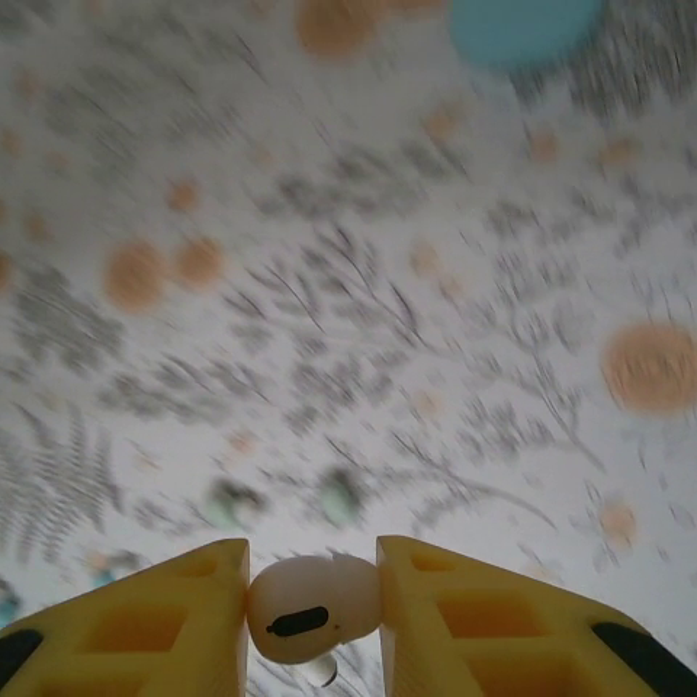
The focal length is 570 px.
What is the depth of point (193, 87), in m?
0.304
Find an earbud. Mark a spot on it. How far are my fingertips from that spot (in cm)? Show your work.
Where the fingertips would meet: at (313, 564), depth ≈ 9.3 cm
Earbud: at (302, 607), depth ≈ 8.1 cm
Ahead = object depth - fingertip depth = 8.1 - 9.3 = -1.2 cm
Right of the fingertips ≈ -0.2 cm
Down from the fingertips ≈ 0.2 cm
Straight-line distance = sqrt(ahead^2 + right^2 + down^2) = sqrt((-1.2)^2 + (-0.2)^2 + 0.2^2) = 1.2 cm
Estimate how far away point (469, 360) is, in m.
0.257
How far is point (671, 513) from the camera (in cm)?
23.1
